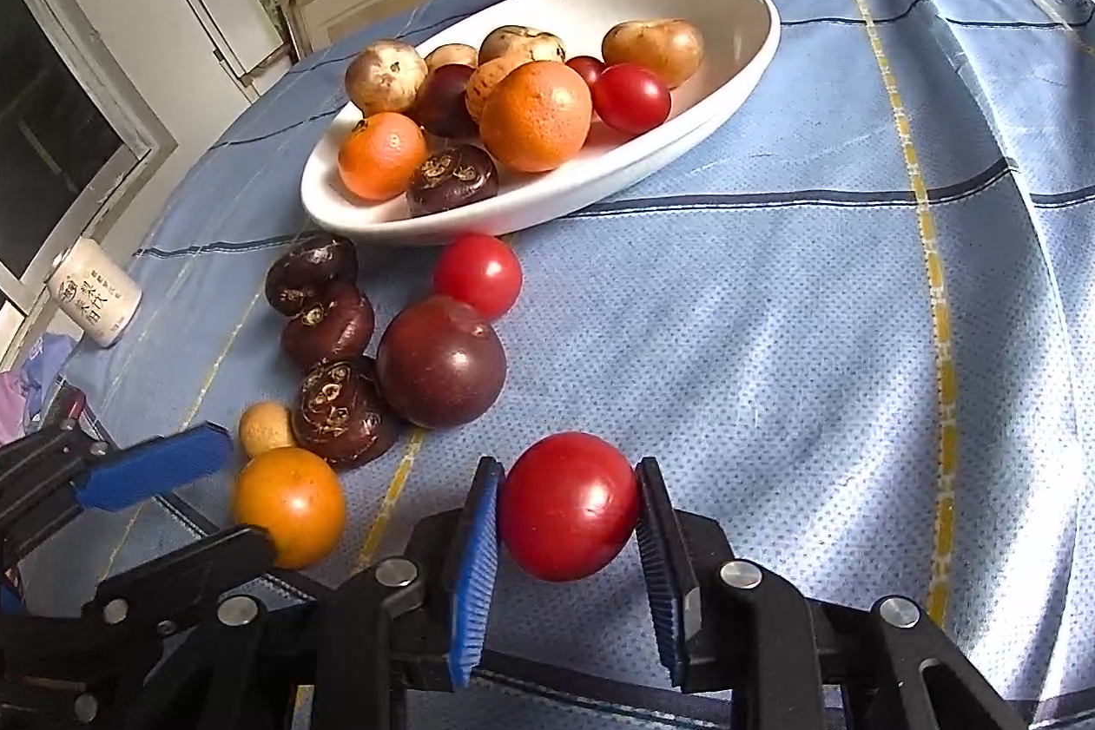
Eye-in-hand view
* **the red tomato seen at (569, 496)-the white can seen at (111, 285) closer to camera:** The red tomato.
